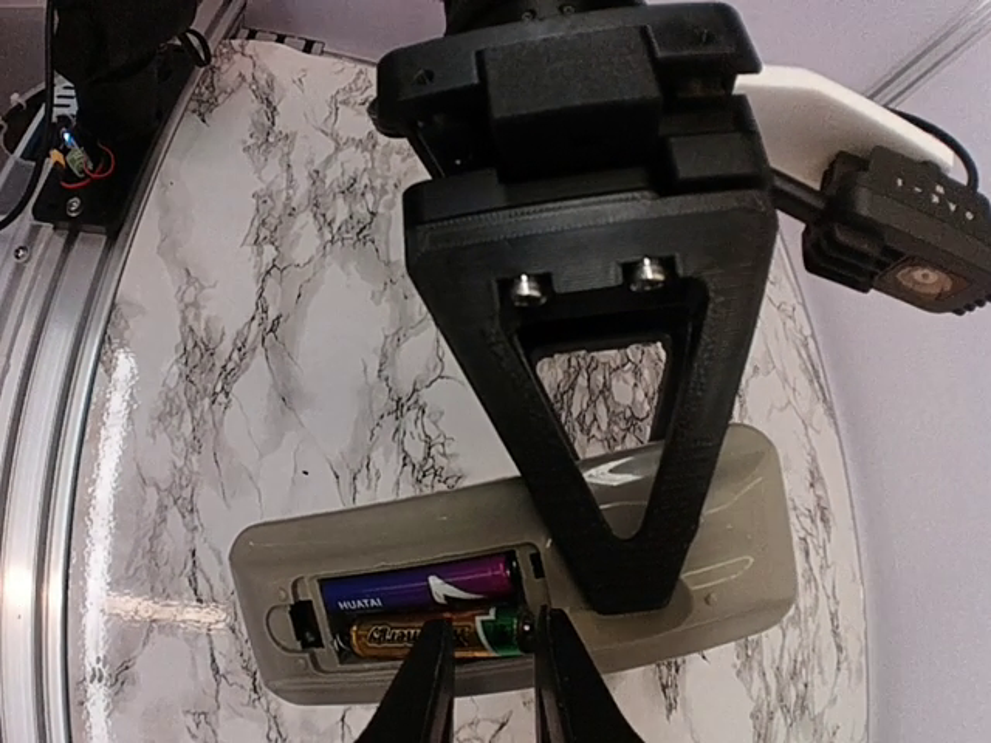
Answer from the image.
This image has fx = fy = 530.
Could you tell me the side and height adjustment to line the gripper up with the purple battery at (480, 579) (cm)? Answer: The horizontal and vertical correction to target the purple battery is 0.3 cm left and 0.2 cm up.
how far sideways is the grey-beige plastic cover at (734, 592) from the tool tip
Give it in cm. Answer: The lateral offset of the grey-beige plastic cover from the gripper fingertips is 4.9 cm right.
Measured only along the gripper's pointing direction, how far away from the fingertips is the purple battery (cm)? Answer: The purple battery lies ahead of the gripper tips, along the gripper axis, by 1.2 cm.
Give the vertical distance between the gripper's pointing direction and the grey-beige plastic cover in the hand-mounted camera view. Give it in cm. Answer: To bring the jaws onto the grey-beige plastic cover vertically in the wrist view, the gripper should travel 0.5 cm up.
